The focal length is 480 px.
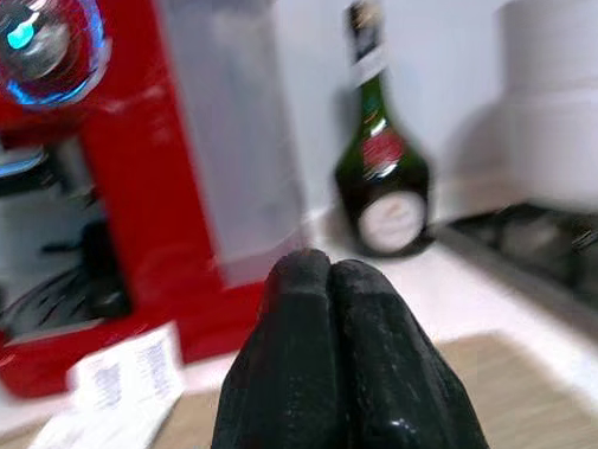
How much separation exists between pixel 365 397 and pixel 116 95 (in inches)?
11.61

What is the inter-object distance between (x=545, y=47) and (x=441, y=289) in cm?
20.6

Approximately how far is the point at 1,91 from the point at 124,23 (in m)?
0.09

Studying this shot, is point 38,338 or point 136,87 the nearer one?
point 136,87

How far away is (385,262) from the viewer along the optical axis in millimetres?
482

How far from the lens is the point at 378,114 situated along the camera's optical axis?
1.515ft

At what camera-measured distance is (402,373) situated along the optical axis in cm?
6.1

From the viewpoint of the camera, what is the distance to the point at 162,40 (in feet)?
0.98

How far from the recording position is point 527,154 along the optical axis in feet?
1.34

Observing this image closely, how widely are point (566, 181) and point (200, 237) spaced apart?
0.29 m

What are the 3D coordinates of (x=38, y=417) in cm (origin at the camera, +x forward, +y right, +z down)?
(30.8, -17.4, 12.9)

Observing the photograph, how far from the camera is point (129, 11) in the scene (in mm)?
292

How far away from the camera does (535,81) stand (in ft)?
1.26

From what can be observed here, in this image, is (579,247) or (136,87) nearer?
(136,87)

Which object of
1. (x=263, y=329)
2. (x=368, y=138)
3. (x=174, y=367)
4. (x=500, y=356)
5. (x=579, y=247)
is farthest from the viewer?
(x=368, y=138)

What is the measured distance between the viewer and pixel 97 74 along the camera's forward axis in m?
0.30

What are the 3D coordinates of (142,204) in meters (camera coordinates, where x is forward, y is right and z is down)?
(0.324, -0.108, -0.014)

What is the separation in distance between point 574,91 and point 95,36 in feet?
1.12

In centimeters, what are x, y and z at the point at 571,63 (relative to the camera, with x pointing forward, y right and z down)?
(35.5, 20.2, -11.9)

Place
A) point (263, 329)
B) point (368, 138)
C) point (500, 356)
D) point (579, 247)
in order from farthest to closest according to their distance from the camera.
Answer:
1. point (368, 138)
2. point (579, 247)
3. point (500, 356)
4. point (263, 329)

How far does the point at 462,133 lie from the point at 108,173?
16.47 inches

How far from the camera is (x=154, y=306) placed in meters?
0.34

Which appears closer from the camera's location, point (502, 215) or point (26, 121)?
point (26, 121)
